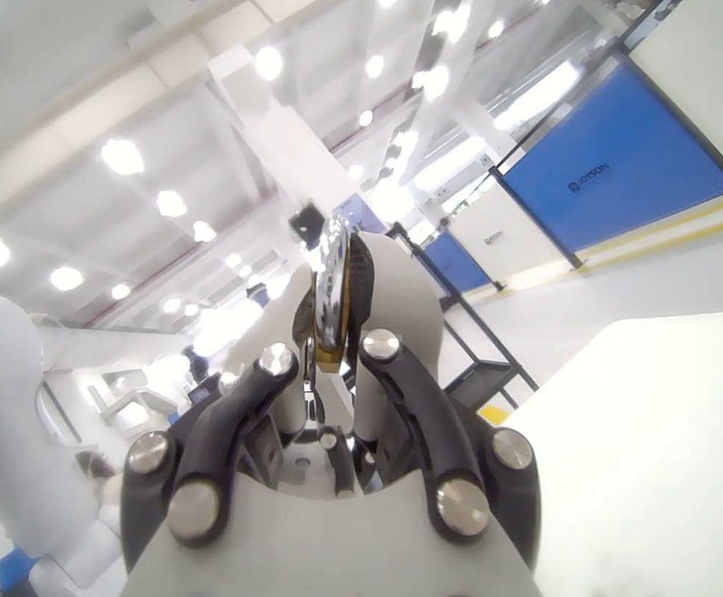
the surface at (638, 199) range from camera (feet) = 7.9
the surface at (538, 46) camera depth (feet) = 16.5
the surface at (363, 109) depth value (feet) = 13.9
